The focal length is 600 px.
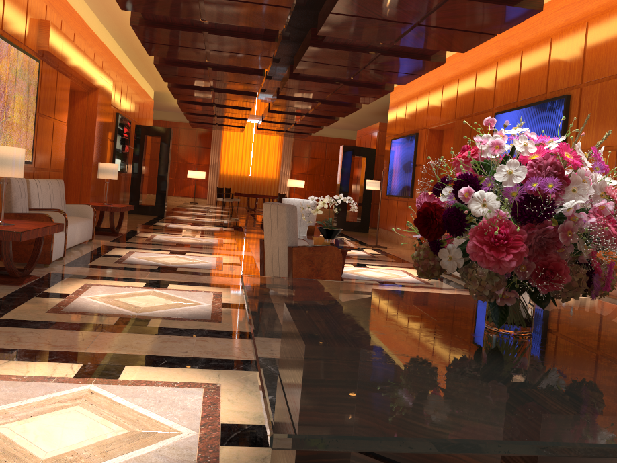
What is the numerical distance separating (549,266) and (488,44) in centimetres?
923

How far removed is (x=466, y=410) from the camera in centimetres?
111

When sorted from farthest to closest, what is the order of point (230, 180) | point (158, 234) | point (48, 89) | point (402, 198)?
point (230, 180), point (402, 198), point (158, 234), point (48, 89)

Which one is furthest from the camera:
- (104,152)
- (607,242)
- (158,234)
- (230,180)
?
(230,180)

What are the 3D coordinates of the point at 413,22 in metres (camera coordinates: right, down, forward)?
(1.29, -2.57, 7.21)

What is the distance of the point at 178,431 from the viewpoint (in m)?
2.69

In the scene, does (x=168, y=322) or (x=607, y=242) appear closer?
(x=607, y=242)

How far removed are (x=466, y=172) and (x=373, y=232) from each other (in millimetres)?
16191

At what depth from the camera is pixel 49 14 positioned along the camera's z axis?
8594 millimetres

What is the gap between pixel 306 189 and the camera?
2890 centimetres

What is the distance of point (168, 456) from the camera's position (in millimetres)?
2443

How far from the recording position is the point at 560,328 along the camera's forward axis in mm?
1939

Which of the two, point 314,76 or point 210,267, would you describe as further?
point 314,76

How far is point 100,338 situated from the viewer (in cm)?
404

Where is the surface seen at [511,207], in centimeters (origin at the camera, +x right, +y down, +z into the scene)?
(55, -6, 161)

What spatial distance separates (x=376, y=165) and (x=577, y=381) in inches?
723

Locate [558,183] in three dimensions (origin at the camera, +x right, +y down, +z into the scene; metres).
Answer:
(0.63, -0.12, 1.50)

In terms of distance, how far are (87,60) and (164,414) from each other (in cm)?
914

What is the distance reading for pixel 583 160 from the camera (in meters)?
1.62

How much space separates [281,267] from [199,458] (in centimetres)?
339

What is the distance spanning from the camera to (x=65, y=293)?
535cm

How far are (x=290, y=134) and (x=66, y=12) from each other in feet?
48.2

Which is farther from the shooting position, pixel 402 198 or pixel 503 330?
pixel 402 198
